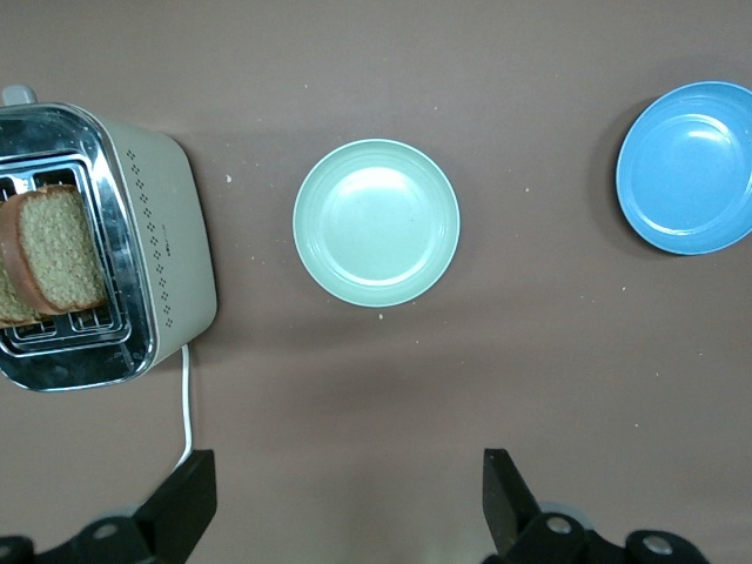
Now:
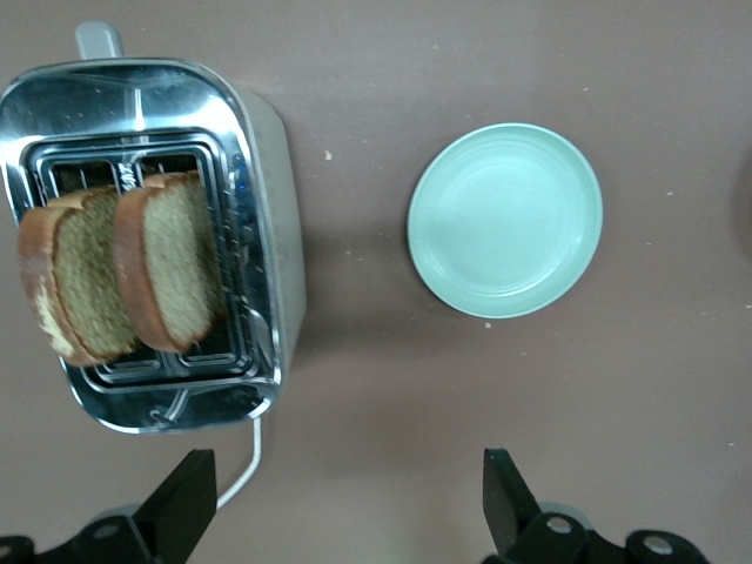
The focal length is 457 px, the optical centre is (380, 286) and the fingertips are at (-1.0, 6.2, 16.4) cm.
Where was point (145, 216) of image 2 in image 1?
[22, 209]
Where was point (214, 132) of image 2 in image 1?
[85, 152]
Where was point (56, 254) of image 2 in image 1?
out of view
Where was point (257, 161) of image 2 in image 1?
[122, 173]
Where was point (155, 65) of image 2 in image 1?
[40, 107]
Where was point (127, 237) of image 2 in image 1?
[7, 224]
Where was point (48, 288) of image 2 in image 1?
out of view
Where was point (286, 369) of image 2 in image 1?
[159, 337]
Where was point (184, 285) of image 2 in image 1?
[65, 265]
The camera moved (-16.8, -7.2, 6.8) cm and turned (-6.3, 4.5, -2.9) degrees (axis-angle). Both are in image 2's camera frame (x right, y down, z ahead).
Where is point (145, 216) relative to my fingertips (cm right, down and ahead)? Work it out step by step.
Match in image 1: (22, 209)
Lens distortion: small
Without the rotation = (22, 209) rotated by (6.3, -4.5, 2.9) degrees = (-45, 128)
Disparity in x = -45 - 145 = -190 px
Pixels from centre = -45 - 380 = -425 px
Depth = (focal length × move right - pixels from centre × move ahead) / disparity = (457 × (-16.8) - (-425) × 6.8) / (-190) = (-7677.6 - (-2890)) / (-190) = -4787.6 / (-190) = 25.2 cm
Right of the camera = (x - centre x) × depth / focal length = (145 - 380) × 25.2 / 457 = -13.0 cm
Down from the camera = (y - centre y) × depth / focal length = (216 - 286) × 25.2 / 457 = -3.9 cm
Offset = (right, down, depth) - fingertips = (-13.0, -3.9, 25.2) - (-1.0, 6.2, 16.4) = (-12.0, -10.1, 8.8) cm
Is that point where the fingertips would close? no
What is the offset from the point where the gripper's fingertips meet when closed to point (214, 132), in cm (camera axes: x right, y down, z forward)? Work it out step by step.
Match in image 1: (85, 152)
Lens distortion: small
Without the rotation = (85, 152) rotated by (6.3, -4.5, 2.9) degrees = (26, 68)
Disparity in x = 26 - 214 = -188 px
Pixels from centre = 26 - 380 = -354 px
Depth = (focal length × move right - pixels from centre × move ahead) / disparity = (457 × (-16.8) - (-354) × 6.8) / (-188) = (-7677.6 - (-2407.2)) / (-188) = -5270.4 / (-188) = 28.0 cm
Right of the camera ≈ -10.3 cm
Down from the camera ≈ -9.6 cm
Offset = (right, down, depth) - fingertips = (-10.3, -9.6, 28.0) - (-1.0, 6.2, 16.4) = (-9.3, -15.8, 11.6) cm
Is that point where the fingertips would close? no
